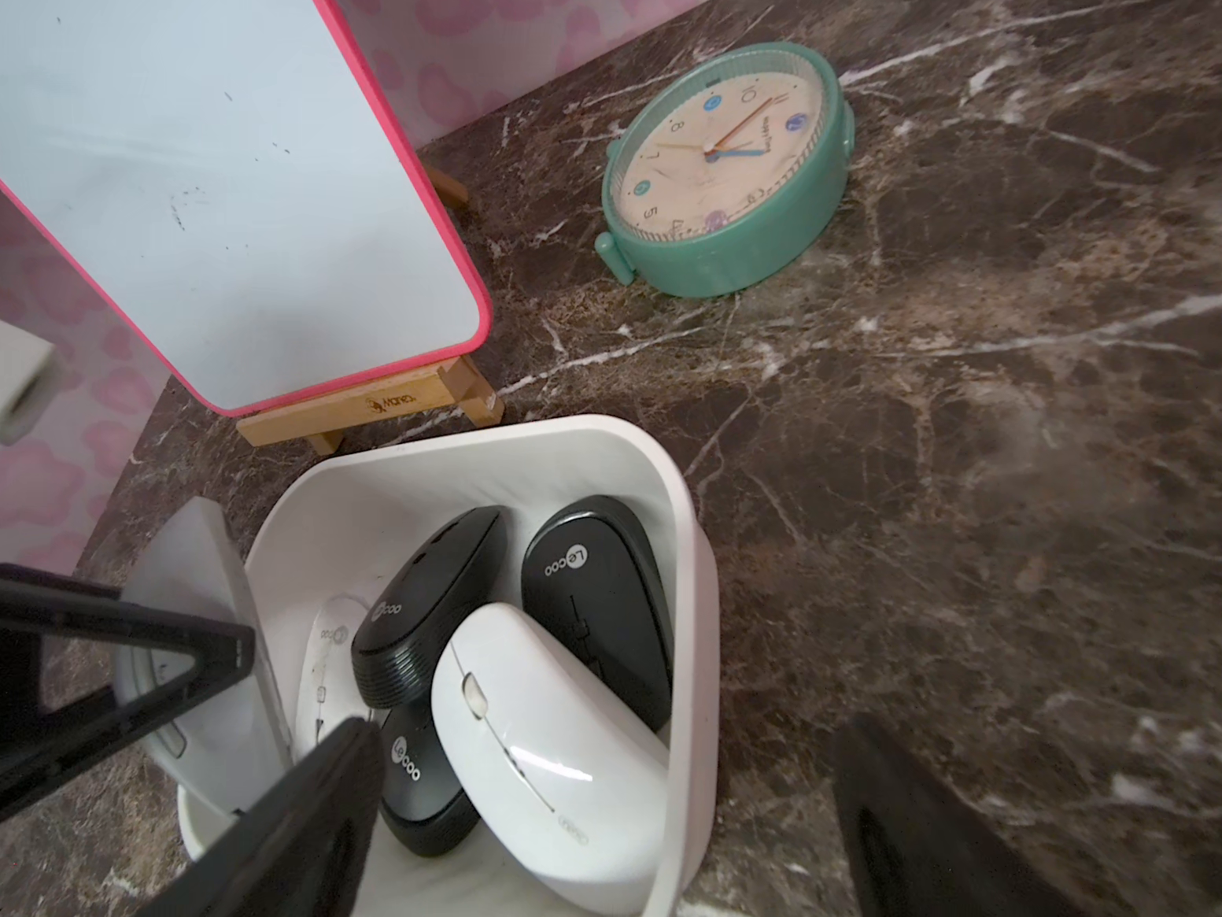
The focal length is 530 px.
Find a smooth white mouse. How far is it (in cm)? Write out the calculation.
Position in the image: (559, 761)
Edge pixels: (489, 827), (618, 698)
Apparent size = sqrt((618 - 489)^2 + (827 - 698)^2) = 182 px
Real size ≈ 5.9 cm
Distance = focal length * real size / apparent size = 530 * 5.9 / 182 = 17.2 cm
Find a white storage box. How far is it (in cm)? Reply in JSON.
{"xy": [371, 501], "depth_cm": 29.4}
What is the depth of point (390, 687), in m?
0.218
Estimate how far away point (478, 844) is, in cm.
22.0
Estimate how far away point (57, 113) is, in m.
0.268
